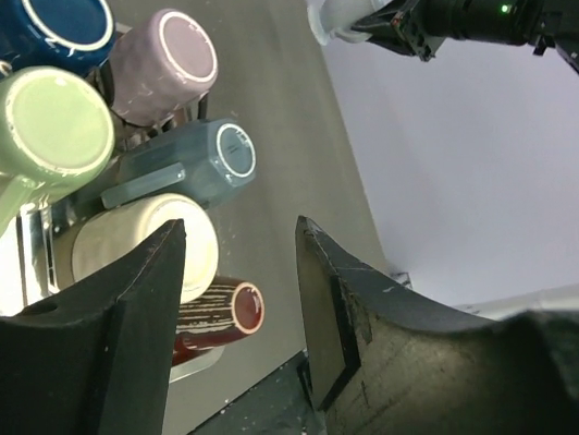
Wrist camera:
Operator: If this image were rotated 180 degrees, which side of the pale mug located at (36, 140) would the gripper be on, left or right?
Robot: Left
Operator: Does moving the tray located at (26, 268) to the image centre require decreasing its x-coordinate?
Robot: No
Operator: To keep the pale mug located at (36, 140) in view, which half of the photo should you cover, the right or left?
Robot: Right
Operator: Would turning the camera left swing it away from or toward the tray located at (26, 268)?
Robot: Toward
